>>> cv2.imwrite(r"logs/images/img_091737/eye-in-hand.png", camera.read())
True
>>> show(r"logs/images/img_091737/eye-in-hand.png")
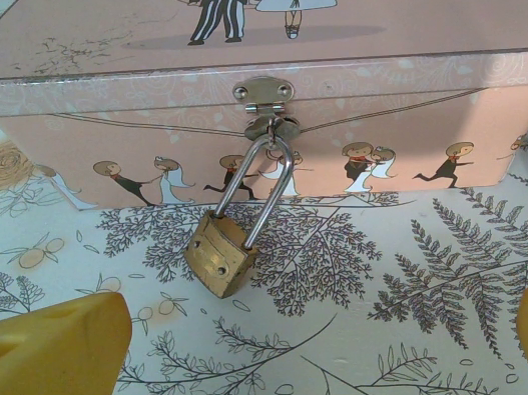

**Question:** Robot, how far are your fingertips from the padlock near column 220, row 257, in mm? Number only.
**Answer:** 84

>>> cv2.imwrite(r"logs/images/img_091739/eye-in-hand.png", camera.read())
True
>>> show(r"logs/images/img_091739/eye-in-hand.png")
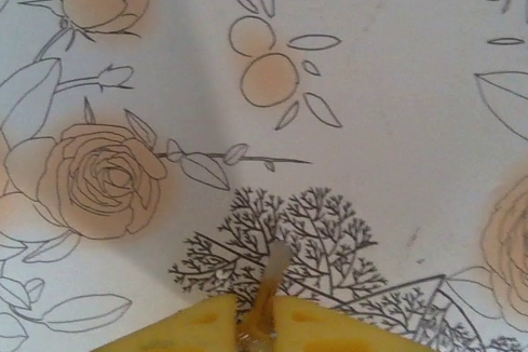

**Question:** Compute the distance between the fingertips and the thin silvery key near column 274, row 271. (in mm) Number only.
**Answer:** 11

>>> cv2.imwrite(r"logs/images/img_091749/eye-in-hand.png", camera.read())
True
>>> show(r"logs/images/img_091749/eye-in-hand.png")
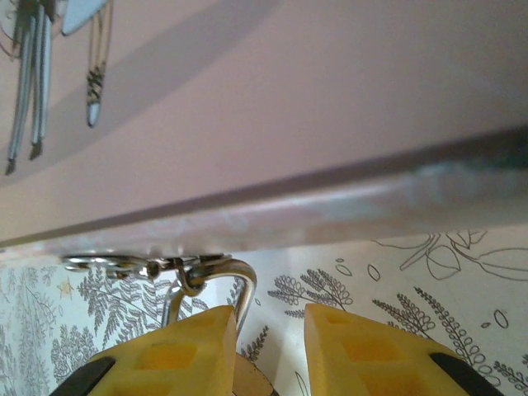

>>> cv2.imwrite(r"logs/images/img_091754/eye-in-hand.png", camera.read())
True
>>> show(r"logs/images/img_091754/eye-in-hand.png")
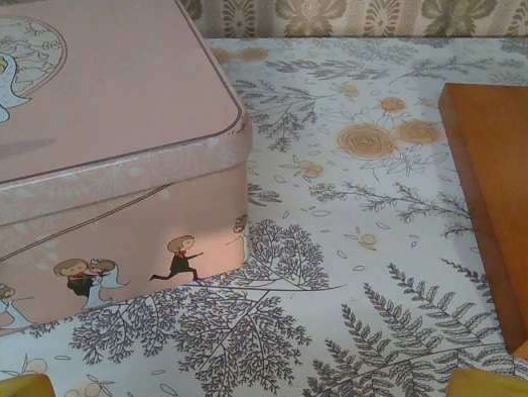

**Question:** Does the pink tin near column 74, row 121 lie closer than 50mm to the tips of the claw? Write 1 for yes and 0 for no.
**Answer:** 0

